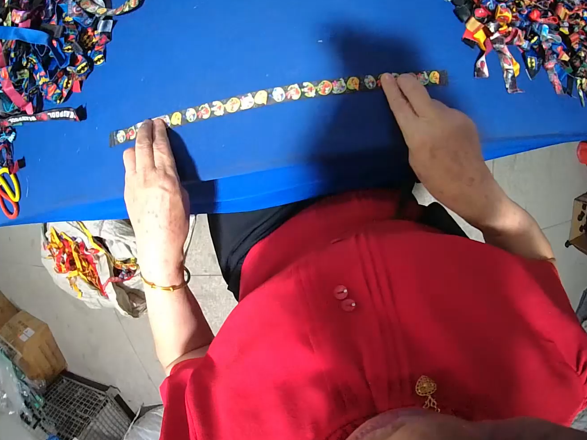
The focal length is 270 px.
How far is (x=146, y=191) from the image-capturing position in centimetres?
25.9

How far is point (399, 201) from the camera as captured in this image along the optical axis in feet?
1.242

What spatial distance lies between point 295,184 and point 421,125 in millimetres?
199

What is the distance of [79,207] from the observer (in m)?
0.337

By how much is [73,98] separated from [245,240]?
36.2 cm

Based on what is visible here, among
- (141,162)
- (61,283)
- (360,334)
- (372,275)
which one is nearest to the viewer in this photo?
(360,334)

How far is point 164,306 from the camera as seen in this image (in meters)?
0.312

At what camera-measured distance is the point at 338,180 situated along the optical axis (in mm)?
391

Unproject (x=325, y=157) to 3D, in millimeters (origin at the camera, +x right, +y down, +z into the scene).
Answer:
(42, -80, 347)

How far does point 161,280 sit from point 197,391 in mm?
138

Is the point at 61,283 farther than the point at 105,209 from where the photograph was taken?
Yes

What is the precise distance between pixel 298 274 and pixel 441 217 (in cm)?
30.0

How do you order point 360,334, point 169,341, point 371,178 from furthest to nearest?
point 371,178 > point 169,341 > point 360,334

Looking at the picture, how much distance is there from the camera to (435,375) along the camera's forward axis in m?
0.156

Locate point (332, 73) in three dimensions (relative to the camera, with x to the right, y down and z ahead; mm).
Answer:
(47, -166, 278)

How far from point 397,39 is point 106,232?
1.084 m

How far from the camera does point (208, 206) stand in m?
0.411

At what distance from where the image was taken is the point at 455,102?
0.290m

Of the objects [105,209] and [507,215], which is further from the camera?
[105,209]

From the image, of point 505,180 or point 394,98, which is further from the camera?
point 505,180

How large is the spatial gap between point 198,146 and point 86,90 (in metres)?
0.214

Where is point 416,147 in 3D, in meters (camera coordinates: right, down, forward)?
(0.121, -0.068, 0.242)

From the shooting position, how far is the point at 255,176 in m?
0.372
